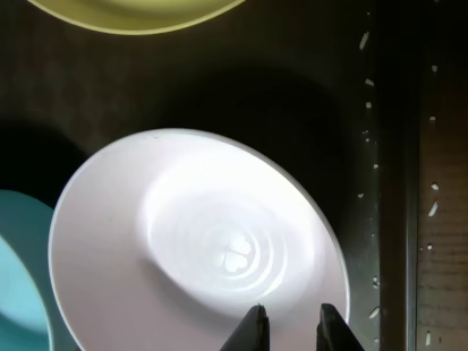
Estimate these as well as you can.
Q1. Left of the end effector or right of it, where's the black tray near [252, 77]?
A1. Left

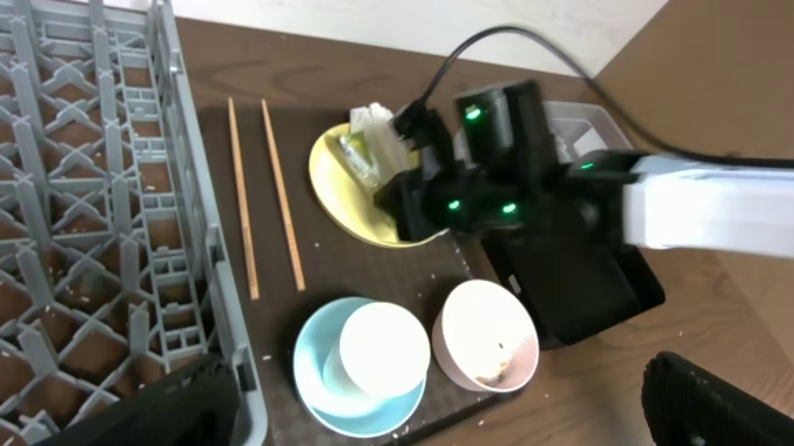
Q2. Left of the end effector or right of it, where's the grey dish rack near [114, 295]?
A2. Left

